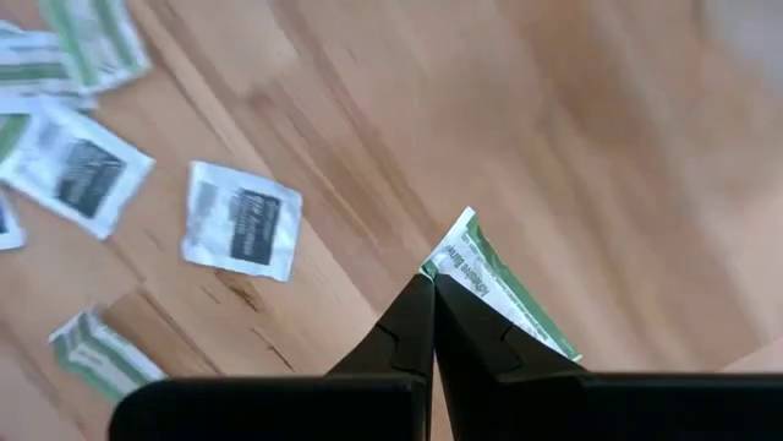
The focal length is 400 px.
If this photo were flipped top to bottom, would the green-and-white packet at x=107, y=60 appear to the right or left of the squarish white packet at x=242, y=207? Return JSON. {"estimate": "left"}
From the viewpoint of someone standing in front of the camera but facing toward the lens, on which side, right or left, does the green-and-white packet at x=107, y=60 sit relative to the squarish white packet at x=242, y=207? Return JSON. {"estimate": "right"}
